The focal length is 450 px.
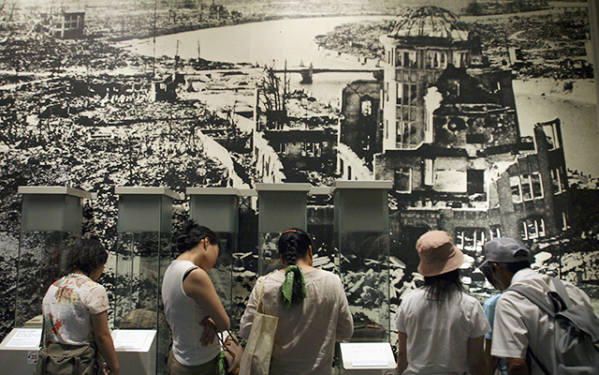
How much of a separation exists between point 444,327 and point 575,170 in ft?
11.2

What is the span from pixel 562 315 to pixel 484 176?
9.35ft

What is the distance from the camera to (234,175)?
16.3ft

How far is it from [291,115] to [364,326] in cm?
238

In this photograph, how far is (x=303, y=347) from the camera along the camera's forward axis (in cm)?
274

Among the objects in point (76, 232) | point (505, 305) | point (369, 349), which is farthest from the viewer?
point (76, 232)

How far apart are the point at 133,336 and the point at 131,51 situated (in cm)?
315

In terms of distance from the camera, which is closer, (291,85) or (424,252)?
(424,252)

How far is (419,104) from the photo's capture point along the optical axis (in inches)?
199

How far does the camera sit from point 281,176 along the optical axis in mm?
4938

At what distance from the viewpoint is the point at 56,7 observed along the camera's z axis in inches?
211

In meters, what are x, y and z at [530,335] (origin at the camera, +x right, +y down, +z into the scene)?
(1.19, 0.76, 2.33)

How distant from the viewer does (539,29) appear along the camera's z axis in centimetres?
513

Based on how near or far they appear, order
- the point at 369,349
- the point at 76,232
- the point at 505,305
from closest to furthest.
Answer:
the point at 505,305, the point at 369,349, the point at 76,232

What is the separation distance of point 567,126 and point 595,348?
3.43 meters

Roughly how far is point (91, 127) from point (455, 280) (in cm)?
427

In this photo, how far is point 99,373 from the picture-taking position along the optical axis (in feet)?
10.2

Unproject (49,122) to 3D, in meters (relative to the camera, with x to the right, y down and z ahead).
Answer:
(-2.84, -0.74, 5.15)

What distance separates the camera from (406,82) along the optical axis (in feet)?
16.6

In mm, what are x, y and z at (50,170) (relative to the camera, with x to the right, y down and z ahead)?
(-2793, -194, 5074)

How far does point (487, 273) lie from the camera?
9.77ft

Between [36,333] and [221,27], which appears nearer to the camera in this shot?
[36,333]

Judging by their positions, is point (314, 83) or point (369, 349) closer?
point (369, 349)
